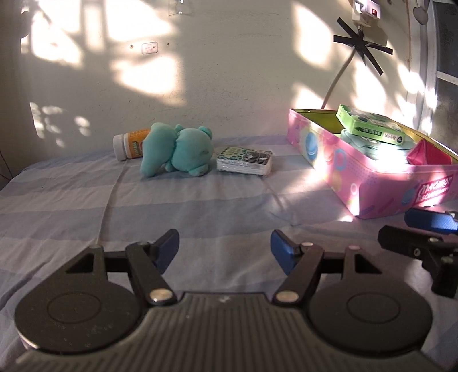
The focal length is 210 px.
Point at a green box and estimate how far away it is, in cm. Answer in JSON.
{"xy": [380, 128], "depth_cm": 29.4}
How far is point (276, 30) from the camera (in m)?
0.368
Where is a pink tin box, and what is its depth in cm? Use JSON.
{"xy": [372, 189], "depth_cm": 19.5}
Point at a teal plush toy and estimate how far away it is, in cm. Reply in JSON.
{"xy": [185, 150], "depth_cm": 30.9}
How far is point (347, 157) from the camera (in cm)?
23.0
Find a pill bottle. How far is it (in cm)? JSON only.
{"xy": [128, 145], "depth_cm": 37.5}
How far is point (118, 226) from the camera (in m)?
0.226
